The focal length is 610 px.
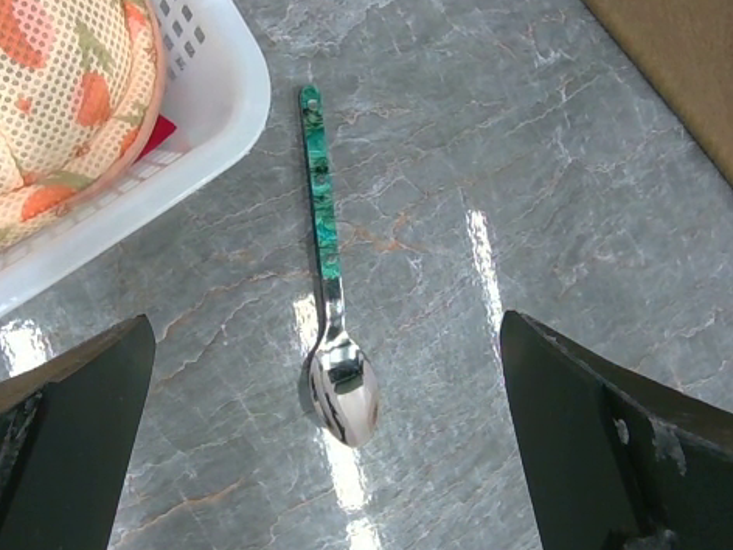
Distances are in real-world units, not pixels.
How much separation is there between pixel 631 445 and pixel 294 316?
28.7 centimetres

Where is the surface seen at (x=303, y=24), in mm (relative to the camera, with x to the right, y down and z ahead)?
(-39, -153, 365)

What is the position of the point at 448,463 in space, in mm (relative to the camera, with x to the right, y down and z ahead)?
(52, 123, 404)

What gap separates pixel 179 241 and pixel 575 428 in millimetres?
274

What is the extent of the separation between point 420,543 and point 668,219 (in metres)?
0.303

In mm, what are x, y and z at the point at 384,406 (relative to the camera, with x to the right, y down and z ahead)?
(11, 82, 386)

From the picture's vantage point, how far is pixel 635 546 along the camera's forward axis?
3.44 inches

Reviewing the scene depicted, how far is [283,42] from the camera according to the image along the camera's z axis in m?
0.360

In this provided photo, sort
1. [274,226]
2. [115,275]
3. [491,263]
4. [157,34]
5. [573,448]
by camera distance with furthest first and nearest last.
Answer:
[491,263] → [274,226] → [115,275] → [157,34] → [573,448]

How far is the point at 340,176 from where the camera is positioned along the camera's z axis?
0.374 m

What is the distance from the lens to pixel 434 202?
399mm

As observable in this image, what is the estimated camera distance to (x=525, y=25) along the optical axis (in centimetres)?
42.7

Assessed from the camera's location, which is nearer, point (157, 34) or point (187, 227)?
point (157, 34)

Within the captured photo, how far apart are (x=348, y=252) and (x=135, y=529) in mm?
197

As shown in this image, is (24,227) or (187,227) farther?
(187,227)

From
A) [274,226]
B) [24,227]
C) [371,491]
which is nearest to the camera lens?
[24,227]

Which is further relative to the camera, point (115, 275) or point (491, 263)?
point (491, 263)

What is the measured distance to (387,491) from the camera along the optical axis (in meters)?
0.387

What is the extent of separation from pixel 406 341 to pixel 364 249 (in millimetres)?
65

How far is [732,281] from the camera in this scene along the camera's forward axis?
505mm

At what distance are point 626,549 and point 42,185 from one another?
0.244 meters

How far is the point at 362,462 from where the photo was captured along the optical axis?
0.381 metres

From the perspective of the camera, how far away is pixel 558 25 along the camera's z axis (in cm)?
43.8
